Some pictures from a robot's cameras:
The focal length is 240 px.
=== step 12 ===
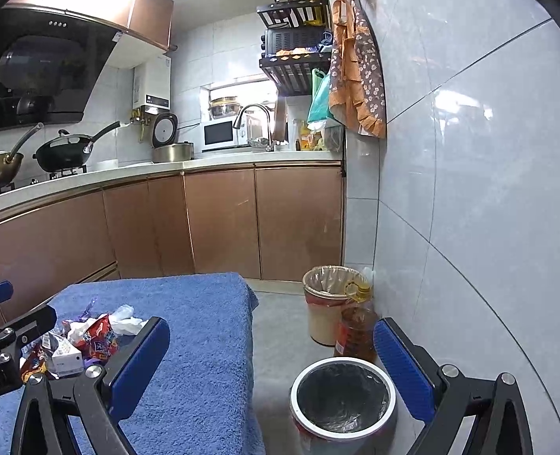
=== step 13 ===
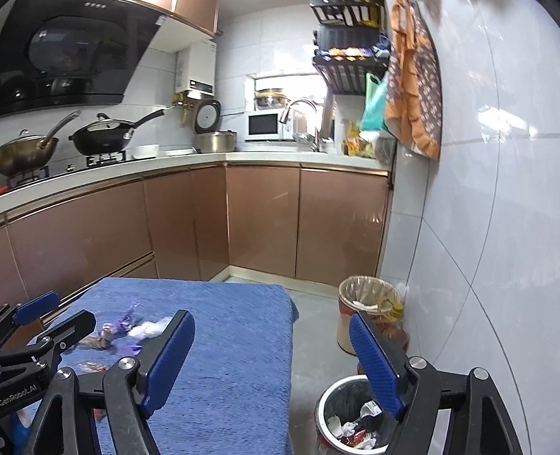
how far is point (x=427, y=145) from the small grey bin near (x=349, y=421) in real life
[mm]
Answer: 934
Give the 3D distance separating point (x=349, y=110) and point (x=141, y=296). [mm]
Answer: 1651
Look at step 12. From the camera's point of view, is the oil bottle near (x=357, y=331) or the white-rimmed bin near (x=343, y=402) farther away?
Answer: oil bottle
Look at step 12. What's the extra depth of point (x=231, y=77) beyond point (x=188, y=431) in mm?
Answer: 1471
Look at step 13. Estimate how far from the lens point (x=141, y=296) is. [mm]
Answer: 545
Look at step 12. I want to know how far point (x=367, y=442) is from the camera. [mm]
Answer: 460
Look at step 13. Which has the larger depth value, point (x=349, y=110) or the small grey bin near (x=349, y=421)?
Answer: point (x=349, y=110)
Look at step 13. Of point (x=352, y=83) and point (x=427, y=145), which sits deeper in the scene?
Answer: point (x=352, y=83)
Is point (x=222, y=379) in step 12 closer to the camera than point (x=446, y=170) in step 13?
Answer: Yes
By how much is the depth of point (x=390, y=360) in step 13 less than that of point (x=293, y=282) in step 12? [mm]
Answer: 1297
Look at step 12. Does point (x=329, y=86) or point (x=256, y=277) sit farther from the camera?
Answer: point (x=256, y=277)
